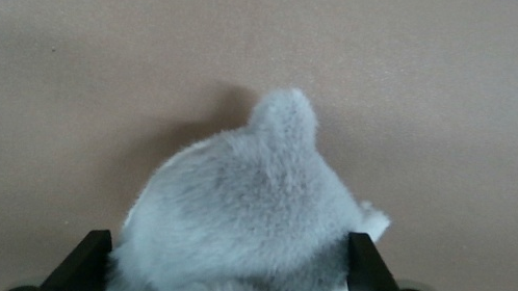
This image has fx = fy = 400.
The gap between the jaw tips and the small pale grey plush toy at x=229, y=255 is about 4.5cm.
